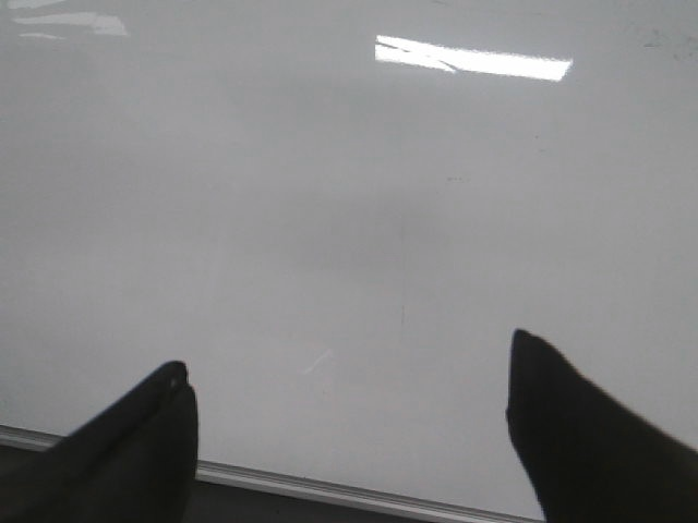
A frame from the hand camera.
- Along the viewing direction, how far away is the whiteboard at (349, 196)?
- The depth is 34.3 centimetres.
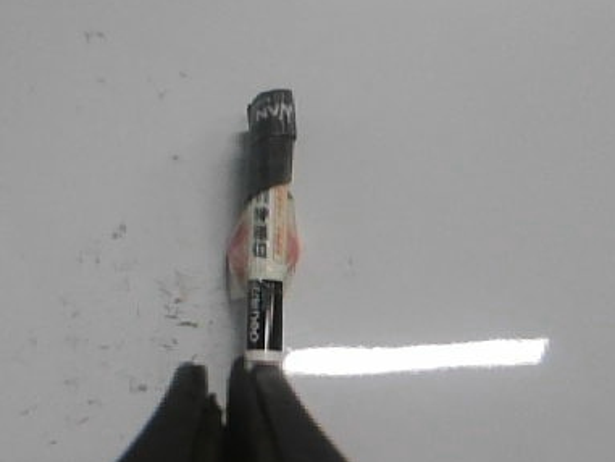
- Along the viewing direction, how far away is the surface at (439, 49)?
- The depth is 37.3 centimetres.
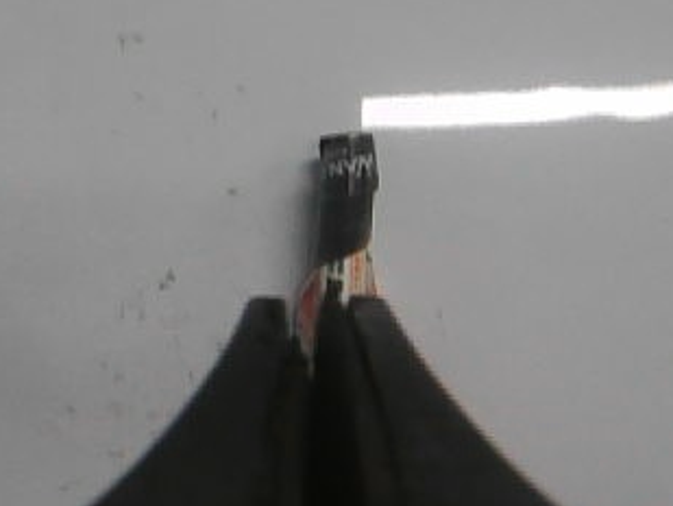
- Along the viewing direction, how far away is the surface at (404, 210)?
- The depth is 39.9 centimetres.
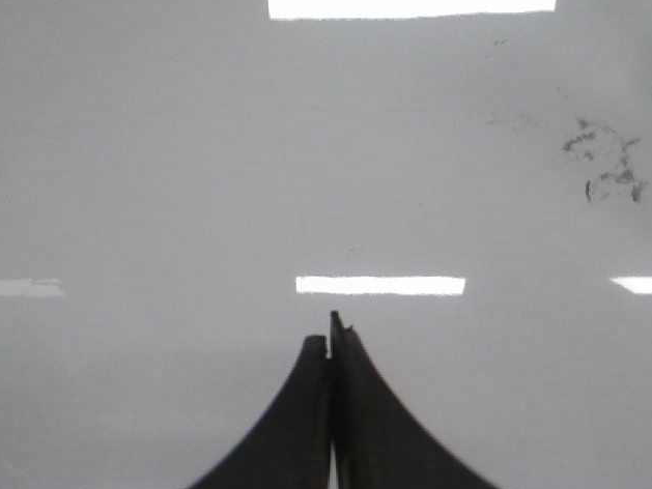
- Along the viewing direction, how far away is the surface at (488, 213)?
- The depth is 33.7 centimetres.
